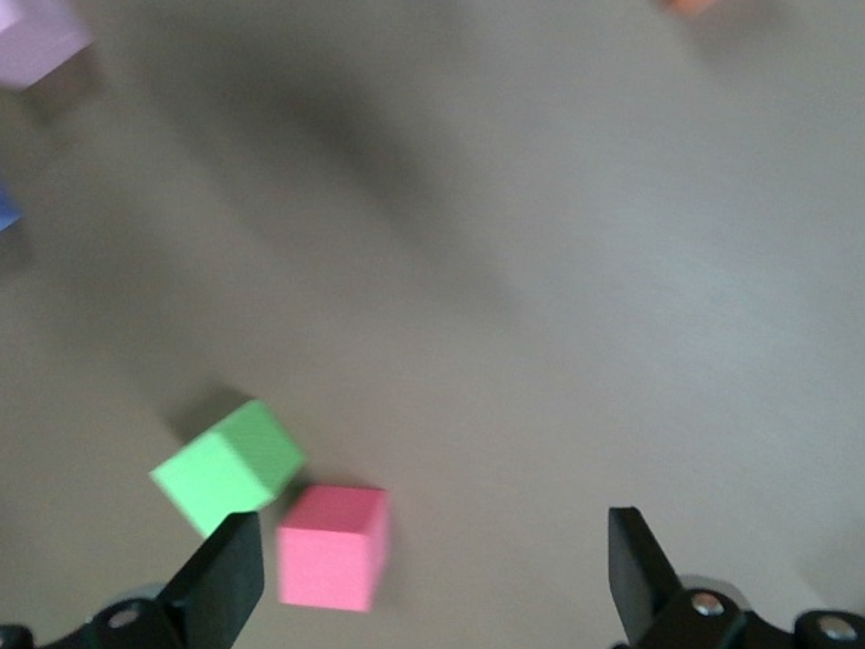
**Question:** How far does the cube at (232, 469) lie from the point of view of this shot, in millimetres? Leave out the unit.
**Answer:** 387

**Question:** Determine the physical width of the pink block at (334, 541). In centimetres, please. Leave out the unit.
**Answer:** 7.9

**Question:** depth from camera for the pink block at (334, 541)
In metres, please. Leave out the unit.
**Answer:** 0.394

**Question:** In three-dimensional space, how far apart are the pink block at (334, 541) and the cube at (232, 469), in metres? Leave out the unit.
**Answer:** 0.083

